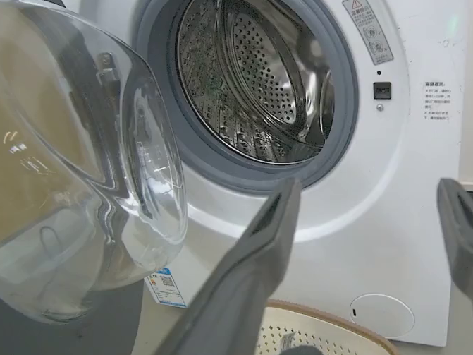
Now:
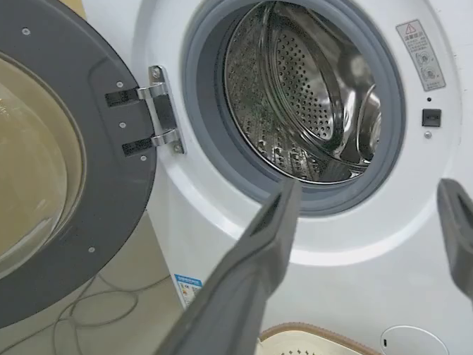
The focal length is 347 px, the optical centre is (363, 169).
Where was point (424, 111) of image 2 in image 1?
[375, 85]
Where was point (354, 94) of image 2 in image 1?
[314, 76]
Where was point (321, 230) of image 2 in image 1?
hidden
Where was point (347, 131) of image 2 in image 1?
[310, 114]
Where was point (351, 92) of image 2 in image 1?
[311, 74]
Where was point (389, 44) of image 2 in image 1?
[337, 20]
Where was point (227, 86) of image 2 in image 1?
[181, 70]
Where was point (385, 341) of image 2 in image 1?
[354, 311]
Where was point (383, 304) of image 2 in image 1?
[349, 275]
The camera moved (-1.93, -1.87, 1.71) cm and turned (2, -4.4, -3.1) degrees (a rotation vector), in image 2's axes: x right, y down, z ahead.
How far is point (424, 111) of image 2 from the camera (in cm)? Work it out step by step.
In image 1: (375, 85)
Lens distortion: small
Corrected for the turn = (375, 85) rotated by (-2, 4.4, 3.1) degrees = (406, 99)
Shift in x = 406 - 424 = -18 px
Pixels from centre = 406 - 363 = 43 px
Depth = (focal length · move right - pixels from centre · move ahead) / shift = (347 · (-1.93) - 43 · 1.71) / (-18) = (-669.71 - 73.53) / (-18) = -743.24 / (-18) = 41.3 cm
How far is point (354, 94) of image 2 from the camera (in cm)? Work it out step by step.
In image 1: (314, 76)
Lens distortion: small
Corrected for the turn = (314, 76) rotated by (-2, 4.4, 3.1) degrees = (346, 88)
Shift in x = 346 - 354 = -8 px, too small to triangulate
Depth ≈ 82.1 cm
